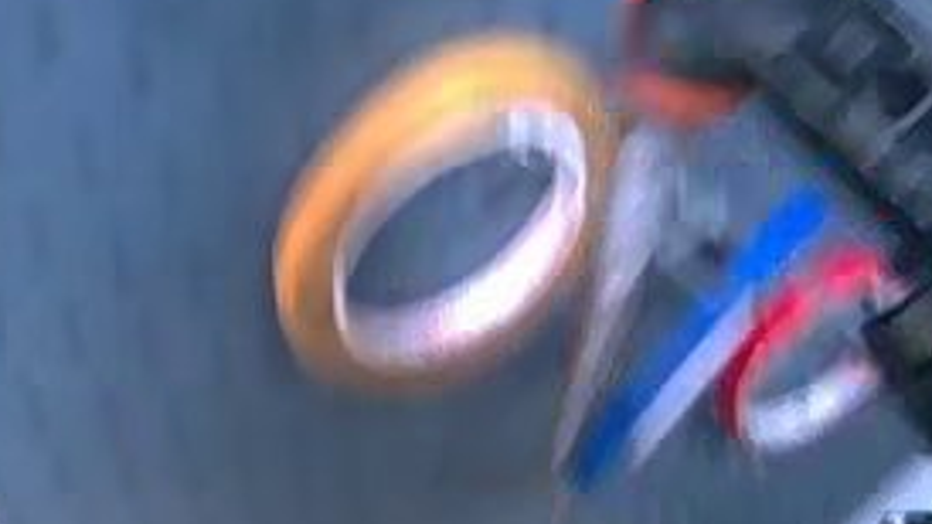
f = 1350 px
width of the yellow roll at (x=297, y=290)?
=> About 11.6cm.
